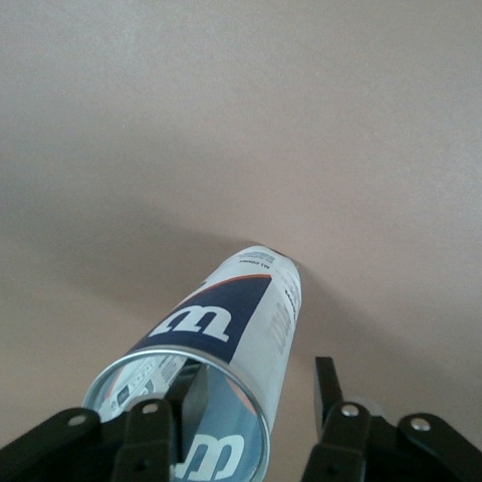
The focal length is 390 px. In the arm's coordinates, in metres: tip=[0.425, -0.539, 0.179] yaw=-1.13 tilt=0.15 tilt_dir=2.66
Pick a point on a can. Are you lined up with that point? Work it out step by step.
Can: pixel (235, 325)
Going straight down, the gripper lands at: (259, 392)
Offset right in the picture ≈ -0.015 m
Offset up in the picture ≈ 0.020 m
Picture right, in the arm's axes = (cos(yaw), sin(yaw)) = (cos(-1.13), sin(-1.13)) = (0.427, -0.904)
Picture up, in the arm's axes = (-sin(yaw), cos(yaw)) = (0.904, 0.427)
Move = offset right × picture right + offset up × picture up = -0.015 × (0.427, -0.904) + 0.020 × (0.904, 0.427) = (0.012, 0.022) m
Target = tip + move = (0.425, -0.539) + (0.012, 0.022) = (0.437, -0.517) m
Length of the move = √(0.012² + 0.022²) = 0.025 m
Lined up (within 0.02 m)? 0.025 ≥ 0.02, so no
